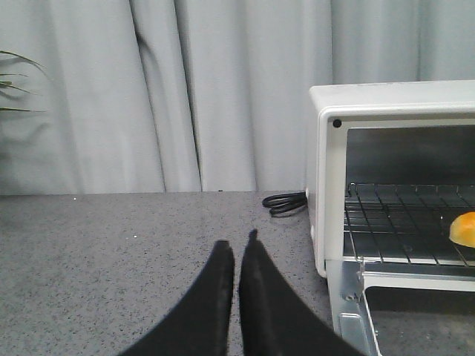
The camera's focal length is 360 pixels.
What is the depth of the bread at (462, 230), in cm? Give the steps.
Real span ~ 2.7 cm
Edge pixels: (462, 215), (462, 245)
Apparent span = 245 - 215 = 30 px
Distance from the camera = focal length * real span / apparent span = 360 * 2.7 / 30 = 32.4 cm
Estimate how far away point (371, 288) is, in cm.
34.8
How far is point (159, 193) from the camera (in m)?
0.703
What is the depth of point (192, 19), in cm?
61.2
